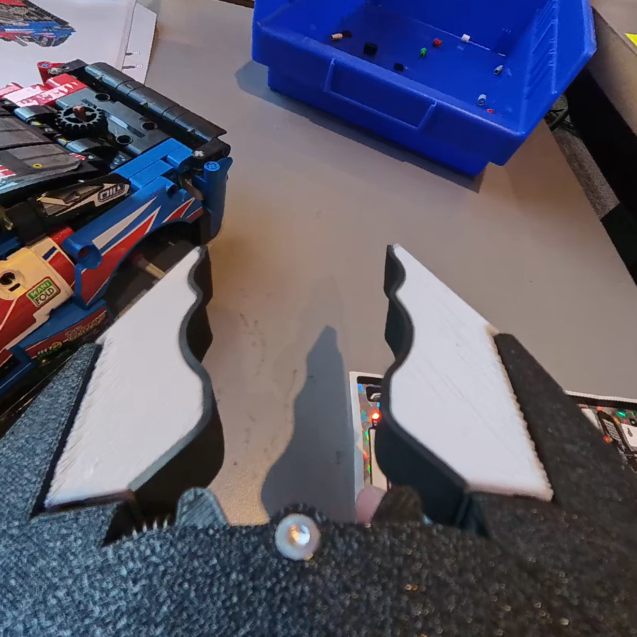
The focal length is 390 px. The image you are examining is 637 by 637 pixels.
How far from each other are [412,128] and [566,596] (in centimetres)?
28.4

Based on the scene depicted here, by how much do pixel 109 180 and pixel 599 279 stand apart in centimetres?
30.5

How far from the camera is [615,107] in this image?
0.313 meters

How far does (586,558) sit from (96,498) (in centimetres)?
7.1

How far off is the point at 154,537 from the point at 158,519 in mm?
17

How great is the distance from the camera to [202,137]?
188 millimetres

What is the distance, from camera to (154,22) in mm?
313

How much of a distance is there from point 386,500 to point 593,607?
0.027 metres

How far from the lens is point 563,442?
73 mm

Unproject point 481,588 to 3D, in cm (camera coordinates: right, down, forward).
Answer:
(1.9, 3.2, 5.1)

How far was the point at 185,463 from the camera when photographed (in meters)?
0.069

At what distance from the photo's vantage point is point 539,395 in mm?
81

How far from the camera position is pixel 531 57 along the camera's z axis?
0.331 m

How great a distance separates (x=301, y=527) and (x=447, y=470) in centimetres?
2.6

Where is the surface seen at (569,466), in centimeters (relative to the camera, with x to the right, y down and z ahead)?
(4.1, 2.4, 6.9)

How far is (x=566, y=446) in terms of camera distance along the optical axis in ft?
0.236

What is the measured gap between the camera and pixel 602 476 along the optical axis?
0.223 feet

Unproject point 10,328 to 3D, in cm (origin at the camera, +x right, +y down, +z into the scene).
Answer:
(-11.0, 0.3, 13.4)
